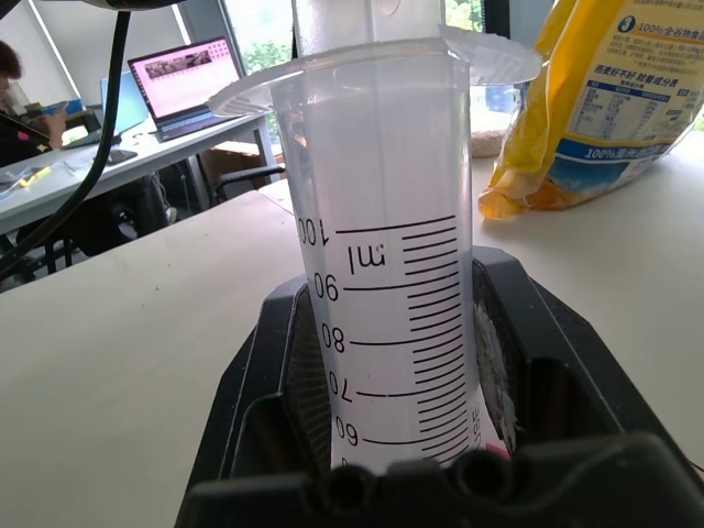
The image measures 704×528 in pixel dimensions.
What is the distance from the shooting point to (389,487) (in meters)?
0.055

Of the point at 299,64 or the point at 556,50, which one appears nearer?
the point at 299,64

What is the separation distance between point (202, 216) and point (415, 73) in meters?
0.479

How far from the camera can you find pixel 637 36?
0.278 meters

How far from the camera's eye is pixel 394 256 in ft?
0.243

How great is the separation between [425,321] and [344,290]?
0.61 inches

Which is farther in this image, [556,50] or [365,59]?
[556,50]

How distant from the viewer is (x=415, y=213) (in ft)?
0.240

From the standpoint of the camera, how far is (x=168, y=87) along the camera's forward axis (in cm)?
137.1

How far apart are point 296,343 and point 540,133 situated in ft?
1.050

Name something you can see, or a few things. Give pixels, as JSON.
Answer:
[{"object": "clear barrel", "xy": [380, 298]}]

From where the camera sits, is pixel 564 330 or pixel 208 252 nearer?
pixel 564 330

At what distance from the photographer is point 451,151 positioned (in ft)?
0.246

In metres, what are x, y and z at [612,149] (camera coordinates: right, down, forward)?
(0.203, -0.089, 0.328)

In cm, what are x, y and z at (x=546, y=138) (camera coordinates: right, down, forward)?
(15.2, -9.7, 32.8)

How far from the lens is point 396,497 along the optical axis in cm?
5.4

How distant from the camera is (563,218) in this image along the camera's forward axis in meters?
0.386

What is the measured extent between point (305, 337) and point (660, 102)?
34.4cm
